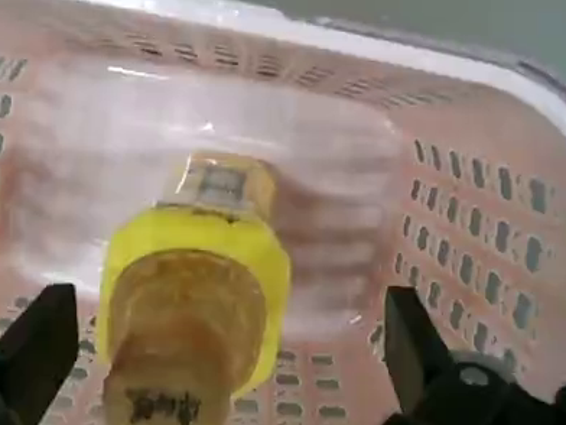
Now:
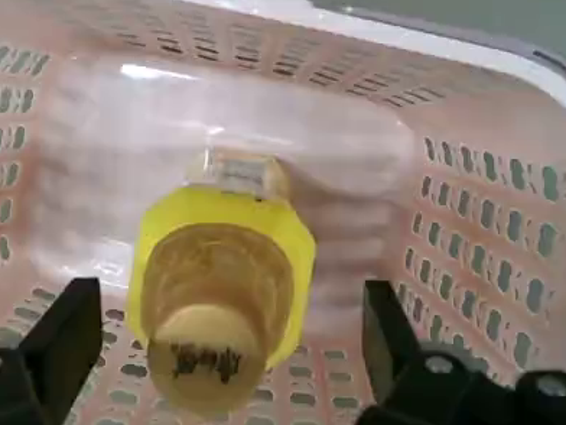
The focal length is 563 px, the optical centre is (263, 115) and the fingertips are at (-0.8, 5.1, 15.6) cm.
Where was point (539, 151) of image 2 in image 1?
[526, 162]
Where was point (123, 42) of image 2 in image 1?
[101, 45]
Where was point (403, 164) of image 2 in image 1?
[392, 165]
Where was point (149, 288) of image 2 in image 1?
[114, 317]
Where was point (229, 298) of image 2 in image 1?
[190, 336]
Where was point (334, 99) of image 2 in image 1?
[320, 99]
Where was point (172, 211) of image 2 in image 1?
[139, 235]
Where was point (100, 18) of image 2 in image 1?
[72, 24]
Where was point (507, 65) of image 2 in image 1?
[493, 79]
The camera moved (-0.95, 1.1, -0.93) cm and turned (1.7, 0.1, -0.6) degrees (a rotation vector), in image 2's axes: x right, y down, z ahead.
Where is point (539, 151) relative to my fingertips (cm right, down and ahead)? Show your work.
Match in image 1: (526, 162)
Lens distortion: small
Without the rotation = (526, 162) rotated by (-1.7, -0.1, 0.6) degrees = (525, 182)
Disparity in y = 182 - 151 = 31 px
Pixels from centre = 182 - 115 = 67 px
Depth = (focal length * move down - pixels from centre * move ahead) / disparity = (563 * 1.1 - 67 * (-0.93)) / 31 = (619.3 - (-62.31)) / 31 = 681.61 / 31 = 22.0 cm
Right of the camera = (x - centre x) * depth / focal length = (539 - 263) * 22.0 / 563 = 10.8 cm
Down from the camera = (y - centre y) * depth / focal length = (151 - 115) * 22.0 / 563 = 1.4 cm
From the fingertips = (right, down, depth) - fingertips = (10.8, 1.4, 22.0) - (-0.8, 5.1, 15.6) = (11.6, -3.7, 6.4) cm
Between the fingers? no
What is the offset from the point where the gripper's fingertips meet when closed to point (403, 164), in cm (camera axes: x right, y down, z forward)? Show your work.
Match in image 1: (392, 165)
Lens distortion: small
Without the rotation = (392, 165) rotated by (-1.7, -0.1, 0.6) degrees = (391, 183)
Disparity in y = 183 - 164 = 19 px
Pixels from centre = 183 - 115 = 68 px
Depth = (focal length * move down - pixels from centre * move ahead) / disparity = (563 * 1.1 - 68 * (-0.93)) / 19 = (619.3 - (-63.24)) / 19 = 682.54 / 19 = 35.9 cm
Right of the camera = (x - centre x) * depth / focal length = (403 - 263) * 35.9 / 563 = 8.9 cm
Down from the camera = (y - centre y) * depth / focal length = (164 - 115) * 35.9 / 563 = 3.1 cm
From the fingertips = (right, down, depth) - fingertips = (8.9, 3.1, 35.9) - (-0.8, 5.1, 15.6) = (9.7, -2.0, 20.3) cm
Between the fingers? no
